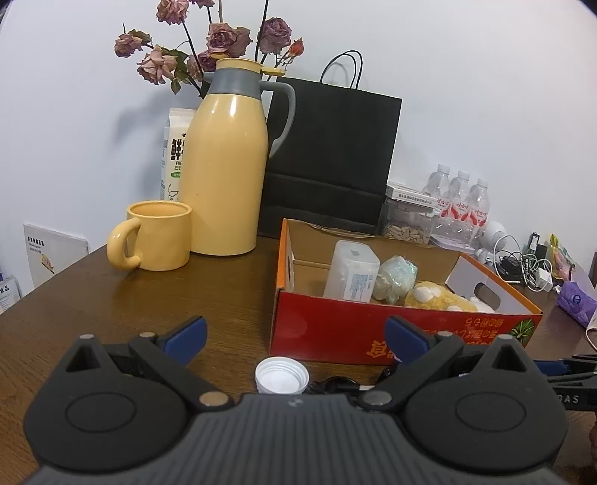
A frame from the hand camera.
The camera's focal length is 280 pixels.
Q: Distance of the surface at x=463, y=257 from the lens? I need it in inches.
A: About 17.3 inches from the camera.
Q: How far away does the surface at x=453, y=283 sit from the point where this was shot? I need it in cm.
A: It's roughly 44.8 centimeters from the lens.
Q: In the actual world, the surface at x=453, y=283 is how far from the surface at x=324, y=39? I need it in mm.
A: Roughly 607 millimeters in a straight line.
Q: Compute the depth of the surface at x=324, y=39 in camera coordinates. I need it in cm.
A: It's 52.4 centimeters away.
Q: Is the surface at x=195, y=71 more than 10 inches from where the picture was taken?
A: yes
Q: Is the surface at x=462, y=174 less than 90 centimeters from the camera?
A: yes
